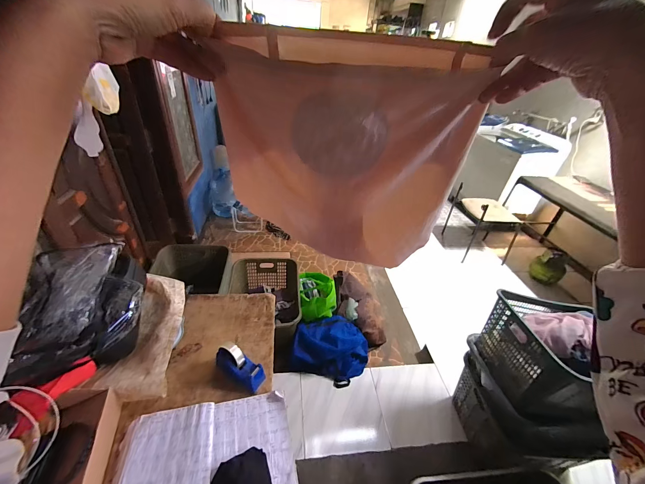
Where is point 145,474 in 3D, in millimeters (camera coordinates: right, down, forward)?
(-419, 549, 651)

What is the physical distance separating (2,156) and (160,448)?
2.711 feet

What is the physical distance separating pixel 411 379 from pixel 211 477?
119.5cm

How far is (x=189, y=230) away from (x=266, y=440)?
182.0 centimetres

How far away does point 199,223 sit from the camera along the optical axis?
8.008 feet

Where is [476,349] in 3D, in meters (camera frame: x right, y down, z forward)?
(0.688, 0.480, 1.233)

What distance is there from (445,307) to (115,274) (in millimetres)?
1993

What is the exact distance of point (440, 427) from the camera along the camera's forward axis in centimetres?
133.5

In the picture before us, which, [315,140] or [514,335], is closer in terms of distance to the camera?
[315,140]

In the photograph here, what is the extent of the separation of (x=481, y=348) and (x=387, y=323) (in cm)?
80.0

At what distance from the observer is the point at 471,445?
3.600ft

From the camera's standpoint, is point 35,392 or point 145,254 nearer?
point 35,392

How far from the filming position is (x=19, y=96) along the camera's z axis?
0.475 ft

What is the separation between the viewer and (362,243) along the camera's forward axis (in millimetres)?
353

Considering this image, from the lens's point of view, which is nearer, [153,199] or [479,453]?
[479,453]

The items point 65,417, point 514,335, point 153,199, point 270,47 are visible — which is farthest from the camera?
point 153,199

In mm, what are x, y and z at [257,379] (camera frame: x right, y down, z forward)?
(-202, 427, 854)

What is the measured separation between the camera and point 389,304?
2125 millimetres

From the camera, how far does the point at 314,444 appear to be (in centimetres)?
126.3

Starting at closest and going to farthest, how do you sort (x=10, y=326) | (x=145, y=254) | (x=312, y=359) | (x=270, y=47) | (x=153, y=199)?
1. (x=10, y=326)
2. (x=270, y=47)
3. (x=312, y=359)
4. (x=145, y=254)
5. (x=153, y=199)

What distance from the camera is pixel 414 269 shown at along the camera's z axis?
98.46 inches

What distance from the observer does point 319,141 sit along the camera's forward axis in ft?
0.940

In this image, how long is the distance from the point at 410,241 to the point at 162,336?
84.0 centimetres
